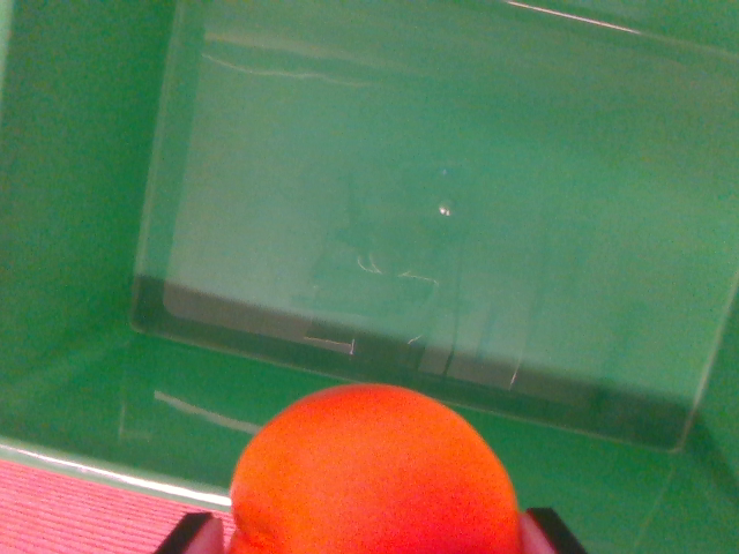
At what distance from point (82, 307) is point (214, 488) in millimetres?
132

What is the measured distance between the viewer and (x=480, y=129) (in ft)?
1.313

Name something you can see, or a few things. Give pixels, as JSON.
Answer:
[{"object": "orange fruit", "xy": [375, 473]}]

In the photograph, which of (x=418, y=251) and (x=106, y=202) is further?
(x=418, y=251)

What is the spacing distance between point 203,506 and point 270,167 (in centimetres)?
19.1

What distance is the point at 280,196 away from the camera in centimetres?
41.2

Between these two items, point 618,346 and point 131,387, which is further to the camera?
point 618,346

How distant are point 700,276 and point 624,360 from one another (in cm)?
6.4

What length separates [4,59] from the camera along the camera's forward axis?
28.6 cm

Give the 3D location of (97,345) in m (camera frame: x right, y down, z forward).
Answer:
(-0.155, 0.034, 0.396)

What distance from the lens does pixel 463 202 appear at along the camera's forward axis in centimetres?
40.8

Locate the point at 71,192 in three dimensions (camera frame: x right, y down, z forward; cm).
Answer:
(-14.9, -4.5, 34.8)

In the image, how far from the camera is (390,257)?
1.363 feet

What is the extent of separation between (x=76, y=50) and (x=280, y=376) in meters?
0.203

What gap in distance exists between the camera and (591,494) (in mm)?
377

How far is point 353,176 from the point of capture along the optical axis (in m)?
0.408

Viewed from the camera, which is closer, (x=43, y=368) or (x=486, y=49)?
(x=43, y=368)

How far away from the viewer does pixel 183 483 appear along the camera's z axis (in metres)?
0.318
